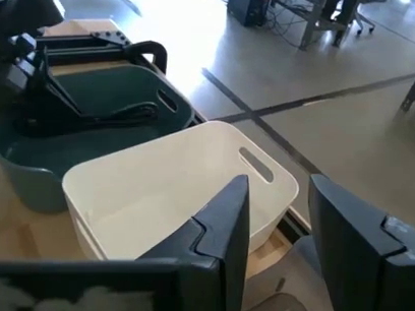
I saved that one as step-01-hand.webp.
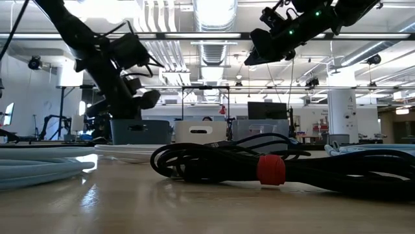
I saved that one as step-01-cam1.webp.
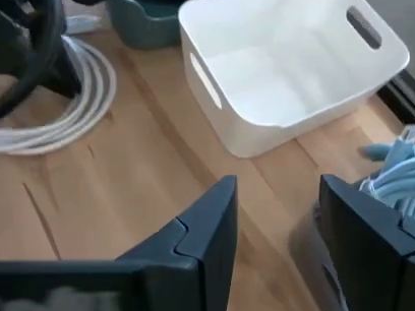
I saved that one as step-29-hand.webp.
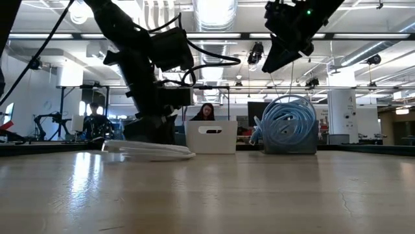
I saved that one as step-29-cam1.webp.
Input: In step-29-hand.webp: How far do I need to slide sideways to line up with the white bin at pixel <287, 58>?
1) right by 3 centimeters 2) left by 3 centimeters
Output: 1
